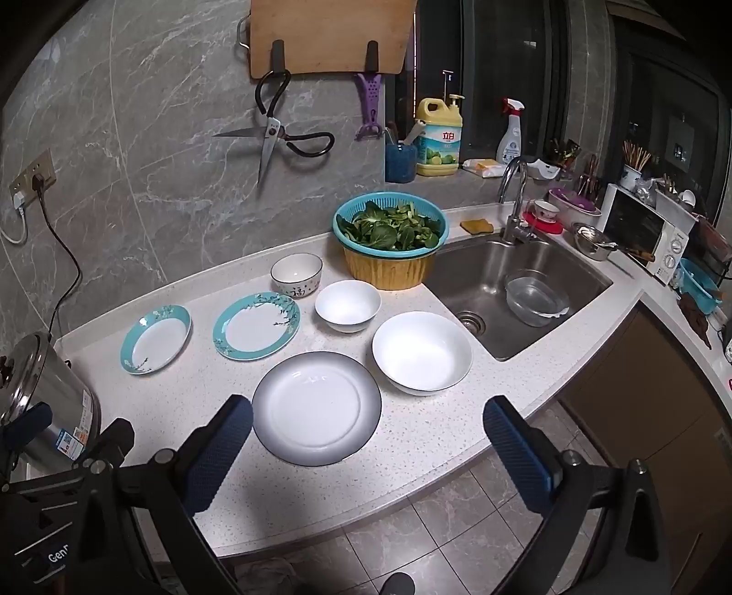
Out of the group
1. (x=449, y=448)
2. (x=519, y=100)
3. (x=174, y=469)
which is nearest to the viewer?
(x=174, y=469)

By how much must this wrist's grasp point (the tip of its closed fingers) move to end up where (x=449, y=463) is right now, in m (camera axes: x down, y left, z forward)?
(0.151, -0.105, 0.182)

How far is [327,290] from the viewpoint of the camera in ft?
1.750

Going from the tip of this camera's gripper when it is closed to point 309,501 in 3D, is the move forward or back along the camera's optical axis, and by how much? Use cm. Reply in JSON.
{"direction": "forward", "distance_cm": 15.1}

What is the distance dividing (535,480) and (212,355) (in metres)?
0.526

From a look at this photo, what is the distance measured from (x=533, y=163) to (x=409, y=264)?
0.931m

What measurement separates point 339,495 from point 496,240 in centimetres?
90.3

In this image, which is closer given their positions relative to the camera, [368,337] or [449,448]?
[449,448]

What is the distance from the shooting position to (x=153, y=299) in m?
0.528

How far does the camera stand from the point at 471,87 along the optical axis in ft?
2.285

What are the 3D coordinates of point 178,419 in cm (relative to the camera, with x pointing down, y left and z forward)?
(16.6, 30.7, 35.7)

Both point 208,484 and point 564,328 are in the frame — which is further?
point 564,328

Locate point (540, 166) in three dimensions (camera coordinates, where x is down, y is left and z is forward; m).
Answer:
(-0.681, -0.785, 0.940)

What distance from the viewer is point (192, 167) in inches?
16.74

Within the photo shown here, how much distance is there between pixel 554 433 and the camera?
37.80 inches

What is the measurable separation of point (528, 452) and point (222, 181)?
63.2 centimetres

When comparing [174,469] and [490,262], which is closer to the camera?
[174,469]

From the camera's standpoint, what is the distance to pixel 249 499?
0.905 feet

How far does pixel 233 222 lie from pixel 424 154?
1.826 ft

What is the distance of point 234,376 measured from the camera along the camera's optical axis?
0.428 metres

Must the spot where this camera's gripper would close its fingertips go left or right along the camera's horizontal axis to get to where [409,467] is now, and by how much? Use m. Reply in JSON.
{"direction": "right", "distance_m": 0.053}

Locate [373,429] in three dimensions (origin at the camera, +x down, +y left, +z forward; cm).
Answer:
(15.2, -1.0, 35.8)

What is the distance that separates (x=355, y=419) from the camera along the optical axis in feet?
1.217

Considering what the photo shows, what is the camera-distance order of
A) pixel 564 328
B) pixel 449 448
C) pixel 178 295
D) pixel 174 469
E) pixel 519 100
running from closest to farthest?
pixel 174 469
pixel 449 448
pixel 564 328
pixel 178 295
pixel 519 100

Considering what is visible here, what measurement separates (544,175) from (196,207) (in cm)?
129.7

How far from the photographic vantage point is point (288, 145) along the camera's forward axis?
46.5 centimetres

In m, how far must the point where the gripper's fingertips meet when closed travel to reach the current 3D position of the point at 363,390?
0.286
